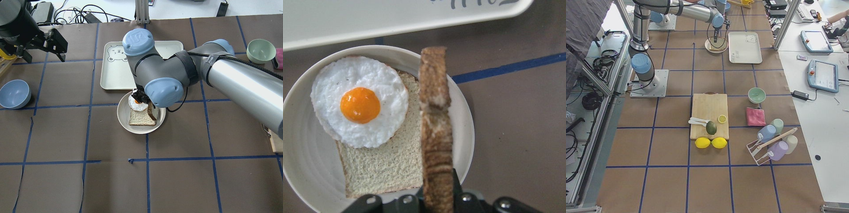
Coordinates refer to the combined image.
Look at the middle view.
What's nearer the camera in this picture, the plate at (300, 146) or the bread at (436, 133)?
The bread
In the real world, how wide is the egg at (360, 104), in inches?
3.6 in
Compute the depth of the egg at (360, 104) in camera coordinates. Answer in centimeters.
18.8 cm
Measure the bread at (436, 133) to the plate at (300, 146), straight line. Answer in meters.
0.178 m
